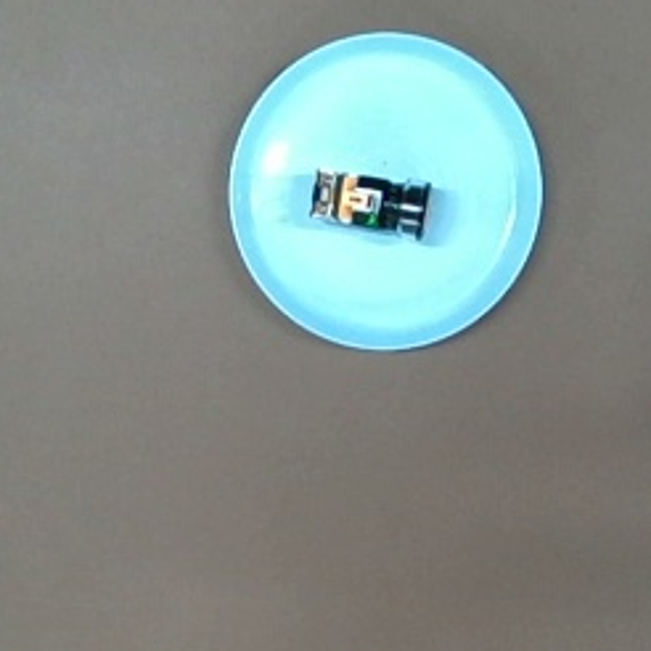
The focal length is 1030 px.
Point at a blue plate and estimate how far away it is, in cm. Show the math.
Pixel: (385, 104)
Endpoints: (386, 35), (386, 347)
Size in pixels = 347 − 35 = 312 px
Physical size ≈ 18.4 cm
Depth = focal length × physical size ÷ size in pixels = 1030 × 18.4 ÷ 312 = 60.7 cm
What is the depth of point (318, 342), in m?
0.641
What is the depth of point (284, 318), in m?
0.639
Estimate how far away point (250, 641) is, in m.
0.673
